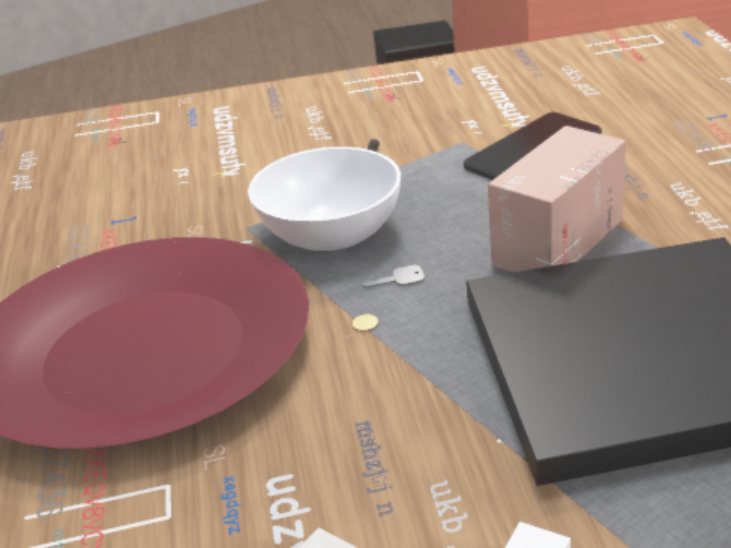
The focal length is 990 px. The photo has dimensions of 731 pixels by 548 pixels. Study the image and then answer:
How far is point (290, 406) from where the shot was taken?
2.411 ft

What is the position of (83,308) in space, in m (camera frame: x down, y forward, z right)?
(0.029, 0.861, -0.235)

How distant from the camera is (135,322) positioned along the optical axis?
841mm

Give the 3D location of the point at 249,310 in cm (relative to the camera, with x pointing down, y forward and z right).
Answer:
(3.0, 83.1, -9.4)

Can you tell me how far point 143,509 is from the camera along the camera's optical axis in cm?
66.6

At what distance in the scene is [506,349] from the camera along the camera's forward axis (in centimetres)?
72.1

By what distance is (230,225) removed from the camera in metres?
0.964

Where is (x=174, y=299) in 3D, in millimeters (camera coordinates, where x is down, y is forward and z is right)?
(22, 862, -160)

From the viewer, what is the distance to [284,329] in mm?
785

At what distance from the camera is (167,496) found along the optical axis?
0.674 m

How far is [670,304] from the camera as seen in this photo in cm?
74.3

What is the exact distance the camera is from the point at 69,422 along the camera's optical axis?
2.412ft
